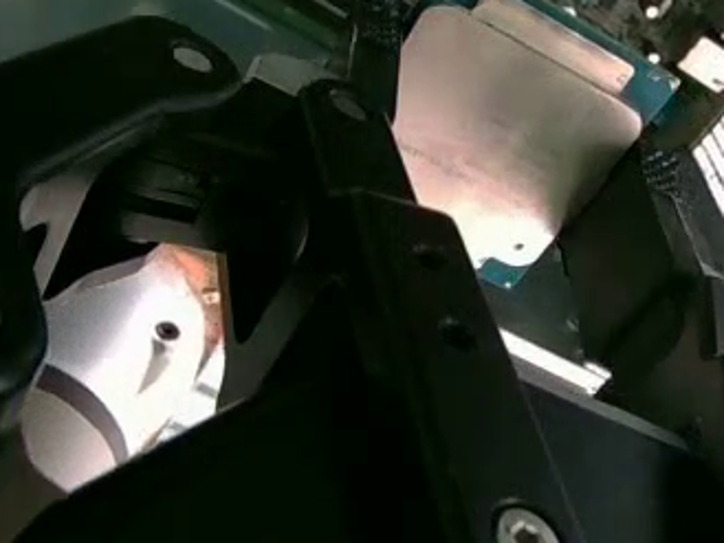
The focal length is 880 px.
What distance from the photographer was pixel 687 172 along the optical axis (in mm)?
353

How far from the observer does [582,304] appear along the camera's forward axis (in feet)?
0.47

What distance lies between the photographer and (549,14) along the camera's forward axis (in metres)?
0.13

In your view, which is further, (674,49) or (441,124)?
(674,49)

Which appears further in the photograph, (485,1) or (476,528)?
(485,1)

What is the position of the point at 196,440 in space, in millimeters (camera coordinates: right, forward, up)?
(-13, 71, -13)

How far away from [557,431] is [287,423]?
2.6 centimetres

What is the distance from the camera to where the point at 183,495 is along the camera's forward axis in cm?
6.6

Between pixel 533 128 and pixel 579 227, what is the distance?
2.1 centimetres

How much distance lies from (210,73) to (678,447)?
0.07 metres

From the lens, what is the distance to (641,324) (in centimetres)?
12.6

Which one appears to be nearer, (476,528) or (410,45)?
(476,528)

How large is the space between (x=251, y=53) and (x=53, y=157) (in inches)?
11.40

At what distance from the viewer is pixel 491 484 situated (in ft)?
0.22

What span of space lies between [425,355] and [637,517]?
0.081ft

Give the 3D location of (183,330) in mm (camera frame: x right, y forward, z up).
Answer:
(-93, 476, -30)

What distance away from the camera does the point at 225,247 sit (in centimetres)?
10.9

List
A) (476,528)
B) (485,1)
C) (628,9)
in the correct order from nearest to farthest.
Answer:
(476,528)
(485,1)
(628,9)

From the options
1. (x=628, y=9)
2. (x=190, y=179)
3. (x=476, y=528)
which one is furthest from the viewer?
(x=628, y=9)

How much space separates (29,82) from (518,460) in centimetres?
6.1

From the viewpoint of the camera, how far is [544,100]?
140 millimetres

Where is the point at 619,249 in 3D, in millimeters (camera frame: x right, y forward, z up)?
(41, 137, 3)

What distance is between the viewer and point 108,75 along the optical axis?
97mm
